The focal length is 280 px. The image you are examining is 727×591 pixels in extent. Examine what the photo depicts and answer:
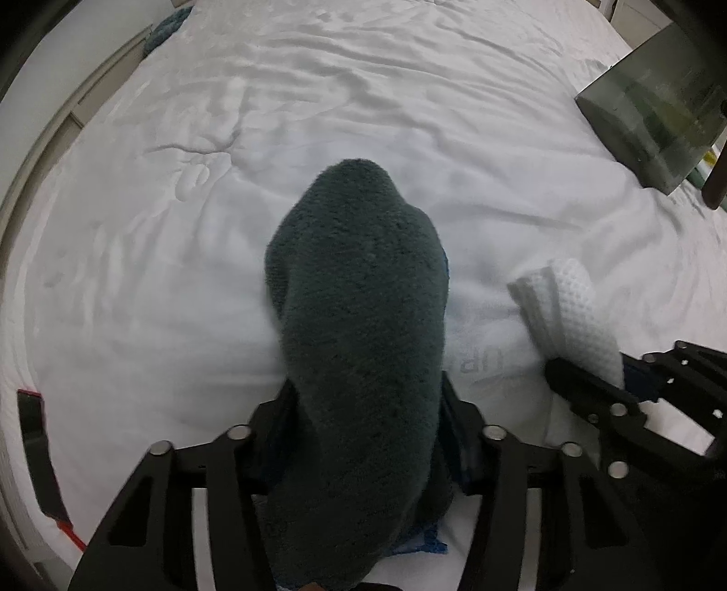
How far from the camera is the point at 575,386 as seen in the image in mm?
86

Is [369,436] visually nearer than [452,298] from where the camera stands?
Yes

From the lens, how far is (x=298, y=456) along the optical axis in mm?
80

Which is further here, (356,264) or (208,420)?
(208,420)

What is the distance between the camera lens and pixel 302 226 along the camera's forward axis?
88 millimetres

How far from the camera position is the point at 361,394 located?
0.228 feet

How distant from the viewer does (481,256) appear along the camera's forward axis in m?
0.119

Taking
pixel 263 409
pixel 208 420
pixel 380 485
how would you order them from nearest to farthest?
1. pixel 380 485
2. pixel 263 409
3. pixel 208 420

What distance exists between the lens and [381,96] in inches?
6.17

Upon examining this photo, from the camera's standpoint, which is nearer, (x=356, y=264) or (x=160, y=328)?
(x=356, y=264)

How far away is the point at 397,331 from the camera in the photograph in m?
0.071

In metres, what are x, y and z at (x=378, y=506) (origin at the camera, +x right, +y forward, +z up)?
(0.004, 0.061, -0.057)

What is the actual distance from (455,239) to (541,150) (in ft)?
0.332

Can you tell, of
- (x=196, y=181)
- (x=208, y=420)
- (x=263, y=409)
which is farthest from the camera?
(x=196, y=181)

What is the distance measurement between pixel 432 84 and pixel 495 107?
0.160 ft

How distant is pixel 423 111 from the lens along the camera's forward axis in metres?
0.150

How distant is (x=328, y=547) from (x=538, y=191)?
0.186 metres

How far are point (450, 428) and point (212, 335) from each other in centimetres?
10.7

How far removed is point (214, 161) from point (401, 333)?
162 millimetres

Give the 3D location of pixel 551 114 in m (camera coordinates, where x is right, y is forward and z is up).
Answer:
(0.146, 0.150, 0.144)

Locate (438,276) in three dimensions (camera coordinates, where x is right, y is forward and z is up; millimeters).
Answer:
(21, 77, 5)

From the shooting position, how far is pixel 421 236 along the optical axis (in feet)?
0.257

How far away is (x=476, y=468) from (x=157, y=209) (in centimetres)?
20.9
